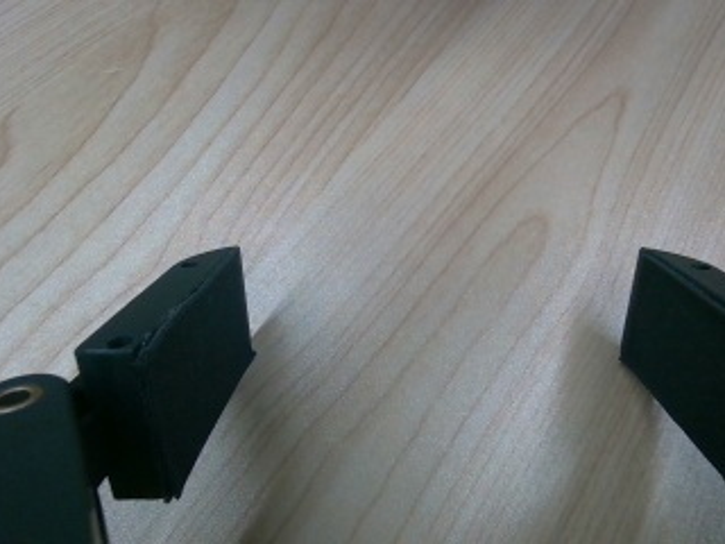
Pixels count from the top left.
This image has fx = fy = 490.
How far back from the lens is the point at [103, 166]?
(A) 12.9 cm (B) 27.2 cm (C) 6.1 cm
A

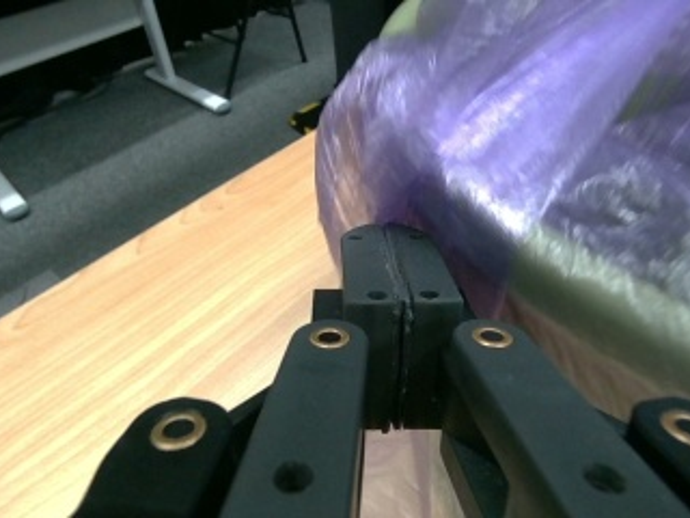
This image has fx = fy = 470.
How far back from the lens is the point at [91, 175]?
(A) 150.5 cm (B) 478.4 cm (C) 325.4 cm (D) 221.3 cm
A

